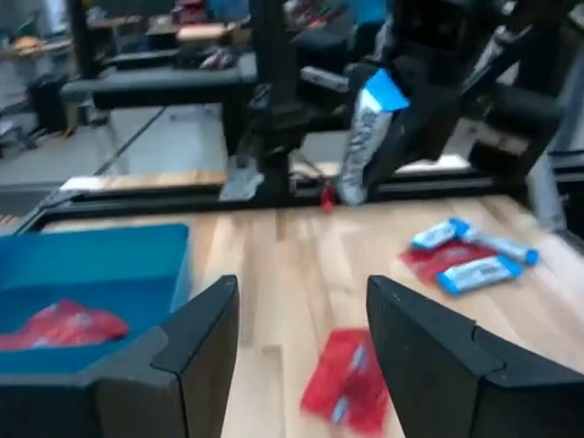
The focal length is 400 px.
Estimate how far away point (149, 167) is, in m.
3.069
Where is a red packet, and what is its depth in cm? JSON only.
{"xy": [455, 253], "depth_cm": 47.0}
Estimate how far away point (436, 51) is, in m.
0.259
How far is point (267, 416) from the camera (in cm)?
30.9
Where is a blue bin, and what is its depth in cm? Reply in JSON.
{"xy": [117, 269], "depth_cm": 47.3}
